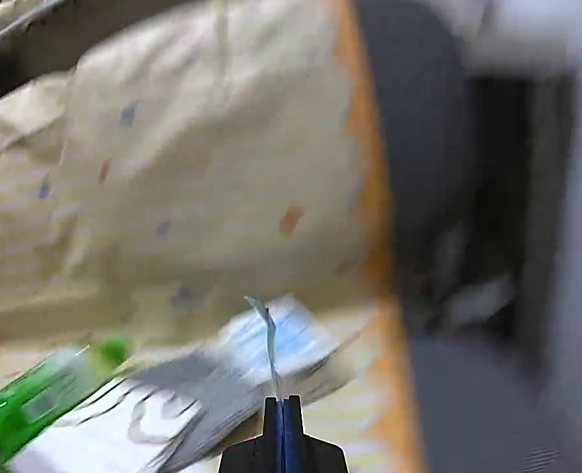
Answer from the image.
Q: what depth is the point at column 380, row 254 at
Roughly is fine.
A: About 383 millimetres from the camera.
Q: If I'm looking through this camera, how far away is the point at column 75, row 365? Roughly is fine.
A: 319 millimetres, roughly.
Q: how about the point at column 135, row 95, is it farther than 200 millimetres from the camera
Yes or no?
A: yes
